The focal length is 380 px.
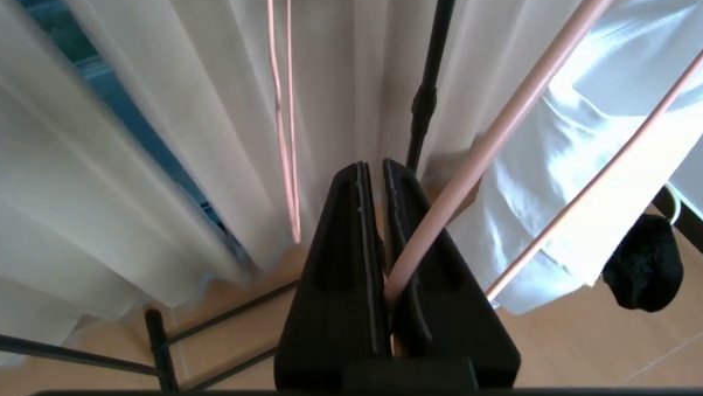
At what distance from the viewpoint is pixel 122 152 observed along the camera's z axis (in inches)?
24.94

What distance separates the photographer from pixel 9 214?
2.203 ft

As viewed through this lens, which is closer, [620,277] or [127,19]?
[127,19]

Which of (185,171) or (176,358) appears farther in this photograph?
(176,358)

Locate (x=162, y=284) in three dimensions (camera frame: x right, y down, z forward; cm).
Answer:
(-53.6, 24.5, 107.0)

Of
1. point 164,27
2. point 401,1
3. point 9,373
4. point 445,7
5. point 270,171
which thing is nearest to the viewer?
point 445,7

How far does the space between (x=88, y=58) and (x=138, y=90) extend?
70 mm

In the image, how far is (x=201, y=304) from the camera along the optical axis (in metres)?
1.243

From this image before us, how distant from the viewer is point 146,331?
1202 millimetres

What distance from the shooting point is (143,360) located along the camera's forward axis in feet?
3.815

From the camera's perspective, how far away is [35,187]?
2.042ft

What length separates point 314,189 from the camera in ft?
3.636

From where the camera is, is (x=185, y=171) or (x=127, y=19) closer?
(x=127, y=19)

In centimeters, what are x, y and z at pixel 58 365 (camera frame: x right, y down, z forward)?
(-91.0, 52.1, 116.4)

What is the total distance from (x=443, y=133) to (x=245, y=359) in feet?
3.032

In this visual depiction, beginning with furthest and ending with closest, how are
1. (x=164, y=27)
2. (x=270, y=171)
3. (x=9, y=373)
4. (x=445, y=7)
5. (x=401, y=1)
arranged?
1. (x=9, y=373)
2. (x=270, y=171)
3. (x=401, y=1)
4. (x=164, y=27)
5. (x=445, y=7)

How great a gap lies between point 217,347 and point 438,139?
953mm

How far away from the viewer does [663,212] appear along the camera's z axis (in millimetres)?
1370

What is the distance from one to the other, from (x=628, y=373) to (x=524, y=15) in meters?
1.053

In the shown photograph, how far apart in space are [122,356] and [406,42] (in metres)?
1.228

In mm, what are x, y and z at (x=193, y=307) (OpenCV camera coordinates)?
(-519, 359, 1239)

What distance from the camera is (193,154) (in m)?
0.703

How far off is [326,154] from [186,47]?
475 millimetres
